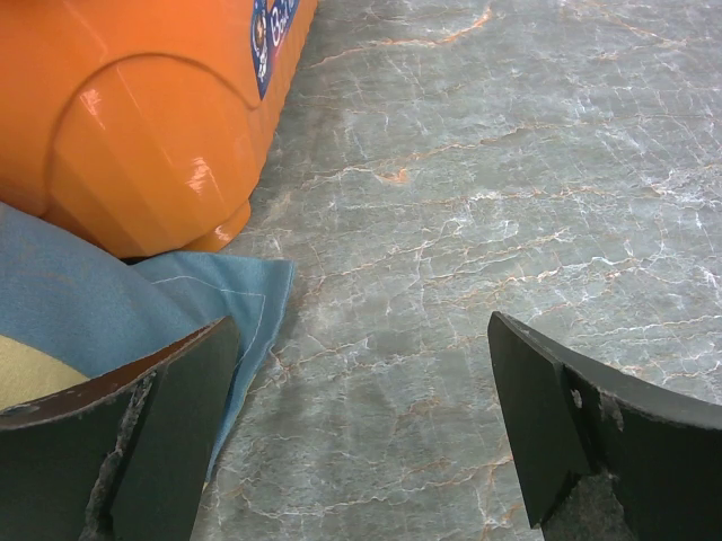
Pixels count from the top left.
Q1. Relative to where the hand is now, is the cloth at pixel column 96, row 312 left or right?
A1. It's left for the cloth at pixel column 96, row 312.

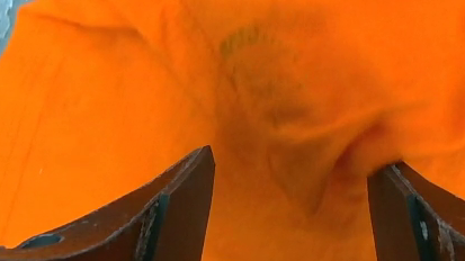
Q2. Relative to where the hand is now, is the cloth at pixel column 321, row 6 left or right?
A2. It's right for the cloth at pixel column 321, row 6.

